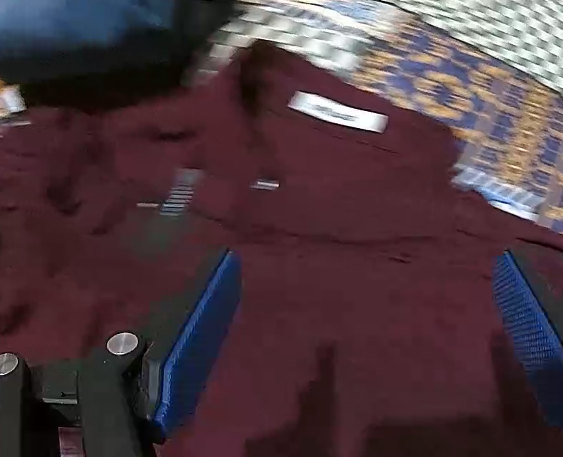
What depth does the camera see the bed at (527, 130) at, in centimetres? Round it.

32 centimetres

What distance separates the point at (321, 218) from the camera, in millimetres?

299 millimetres

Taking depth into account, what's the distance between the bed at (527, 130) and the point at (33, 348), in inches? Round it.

17 inches

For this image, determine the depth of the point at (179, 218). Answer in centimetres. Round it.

31 centimetres

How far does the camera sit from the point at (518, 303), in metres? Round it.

0.09 metres

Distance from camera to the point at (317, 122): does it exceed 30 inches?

no

